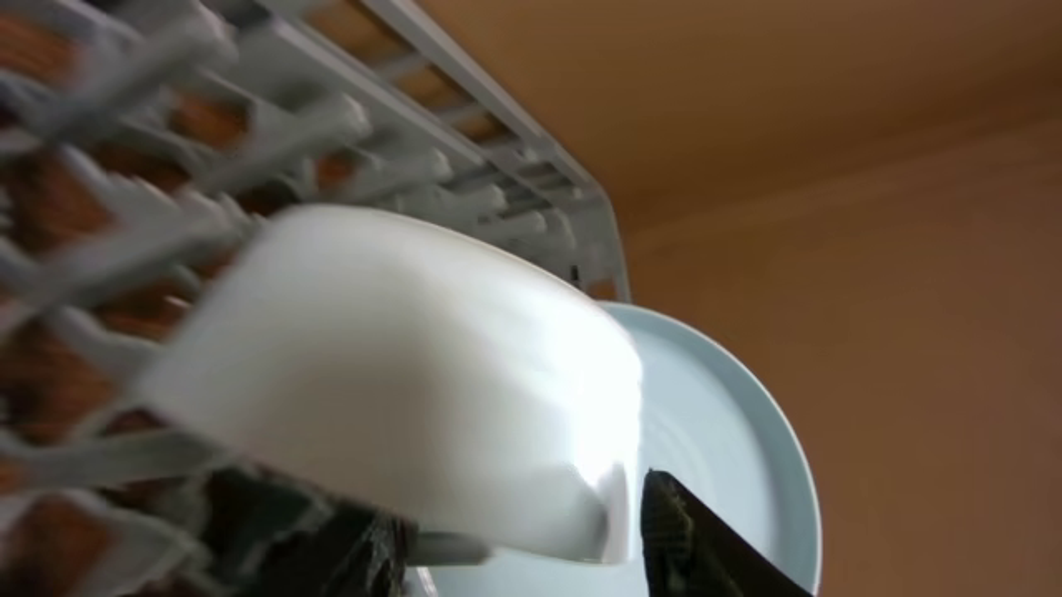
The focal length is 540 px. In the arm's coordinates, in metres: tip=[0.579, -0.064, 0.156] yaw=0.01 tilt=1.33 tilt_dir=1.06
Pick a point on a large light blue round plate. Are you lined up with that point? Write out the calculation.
Large light blue round plate: pixel (720, 441)
Going straight down, the gripper lands at: (63, 540)
Gap right in the image ≈ 0.166 m
Gap up in the image ≈ 0.055 m
Image right, in the arm's axes = (cos(yaw), sin(yaw)) = (cos(0.01), sin(0.01)) = (1.000, 0.010)
Image up, in the arm's axes = (-sin(yaw), cos(yaw)) = (-0.010, 1.000)
Move = gap right × image right + gap up × image up = 0.166 × (1.000, 0.010) + 0.055 × (-0.010, 1.000) = (0.165, 0.057) m
Goal = tip + move = (0.579, -0.064) + (0.165, 0.057) = (0.744, -0.007) m
Distance to move = √(0.165² + 0.057²) = 0.175 m
Lined up (within 0.02 m)? 0.175 ≥ 0.02, so no
